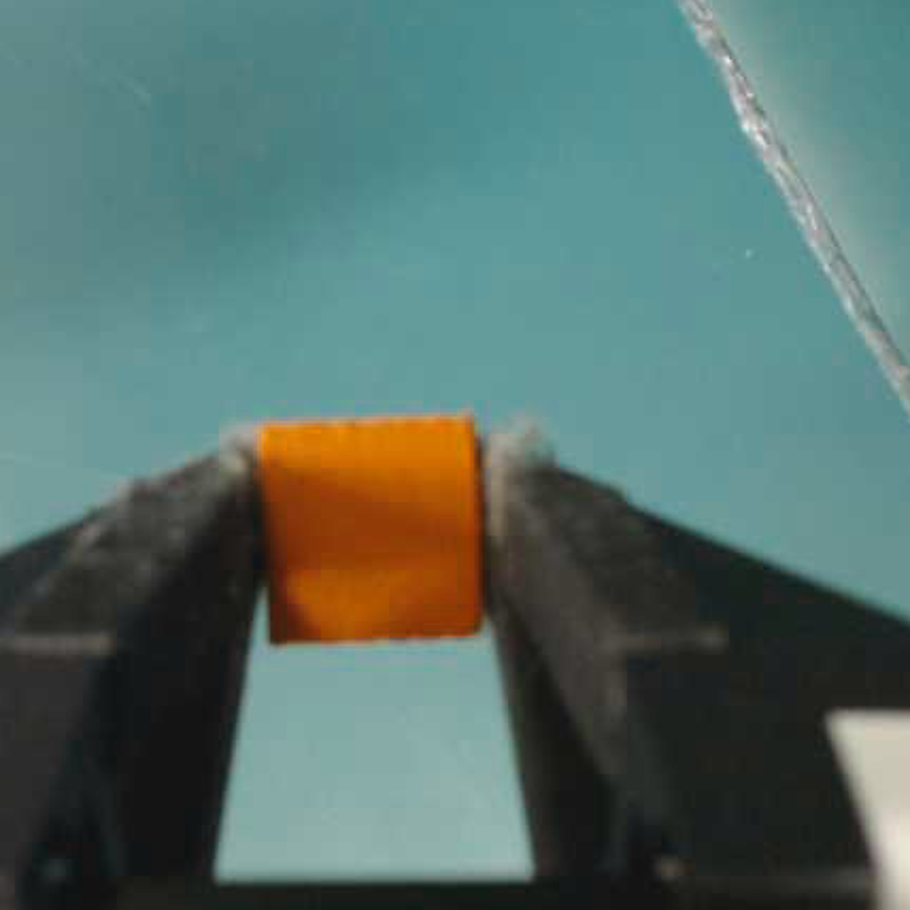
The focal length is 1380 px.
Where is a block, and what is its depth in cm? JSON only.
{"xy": [371, 530], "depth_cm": 14.2}
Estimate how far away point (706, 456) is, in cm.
31.2
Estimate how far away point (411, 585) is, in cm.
14.2
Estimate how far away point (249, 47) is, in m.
0.311
